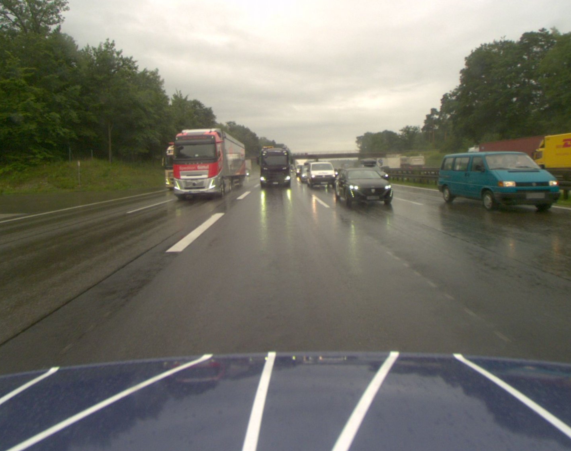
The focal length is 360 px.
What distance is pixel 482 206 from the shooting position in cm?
1192

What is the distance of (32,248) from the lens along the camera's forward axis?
829 centimetres

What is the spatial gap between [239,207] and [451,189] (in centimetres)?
839

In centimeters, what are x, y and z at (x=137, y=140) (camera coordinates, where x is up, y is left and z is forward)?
(1023, 1787, 4167)

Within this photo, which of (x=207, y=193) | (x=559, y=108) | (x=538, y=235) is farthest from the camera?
(x=559, y=108)

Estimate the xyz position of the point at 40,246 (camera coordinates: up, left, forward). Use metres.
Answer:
(-0.47, 5.82, 8.51)

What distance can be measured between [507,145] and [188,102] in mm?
51752

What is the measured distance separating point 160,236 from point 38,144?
105ft

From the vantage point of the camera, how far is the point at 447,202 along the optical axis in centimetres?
1474

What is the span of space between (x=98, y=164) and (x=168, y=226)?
30003 millimetres

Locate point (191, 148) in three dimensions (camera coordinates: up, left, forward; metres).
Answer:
(4.45, 5.45, 20.15)

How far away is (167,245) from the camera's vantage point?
323 inches

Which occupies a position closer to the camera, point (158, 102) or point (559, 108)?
point (158, 102)

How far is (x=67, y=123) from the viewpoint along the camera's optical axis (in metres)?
33.6

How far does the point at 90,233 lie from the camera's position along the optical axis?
33.4ft

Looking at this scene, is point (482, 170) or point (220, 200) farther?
point (220, 200)

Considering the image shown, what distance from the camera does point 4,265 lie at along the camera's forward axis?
686 centimetres

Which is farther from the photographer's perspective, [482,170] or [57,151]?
[57,151]

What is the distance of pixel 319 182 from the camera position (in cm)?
2637

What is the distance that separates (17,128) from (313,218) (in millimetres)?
30577

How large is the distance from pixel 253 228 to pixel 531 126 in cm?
7680

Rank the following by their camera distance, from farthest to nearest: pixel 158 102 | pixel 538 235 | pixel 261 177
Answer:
pixel 158 102, pixel 261 177, pixel 538 235

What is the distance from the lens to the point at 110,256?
24.1ft
